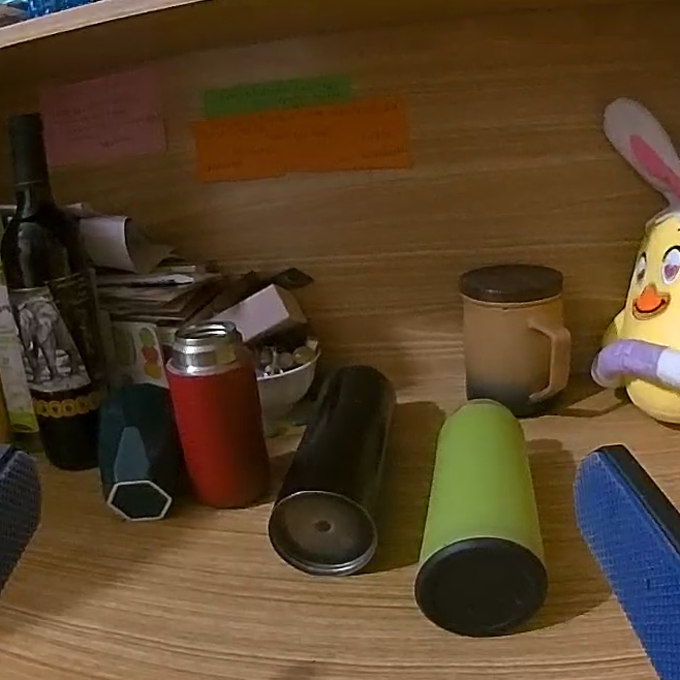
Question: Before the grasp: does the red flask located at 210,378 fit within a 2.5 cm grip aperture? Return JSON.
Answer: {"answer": false}

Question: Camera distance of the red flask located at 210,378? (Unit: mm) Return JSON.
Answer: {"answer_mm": 409}

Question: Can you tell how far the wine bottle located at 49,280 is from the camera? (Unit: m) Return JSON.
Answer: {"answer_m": 0.47}

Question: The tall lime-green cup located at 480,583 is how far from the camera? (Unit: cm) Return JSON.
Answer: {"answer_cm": 28}

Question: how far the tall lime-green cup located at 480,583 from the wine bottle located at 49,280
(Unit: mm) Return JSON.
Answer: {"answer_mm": 371}

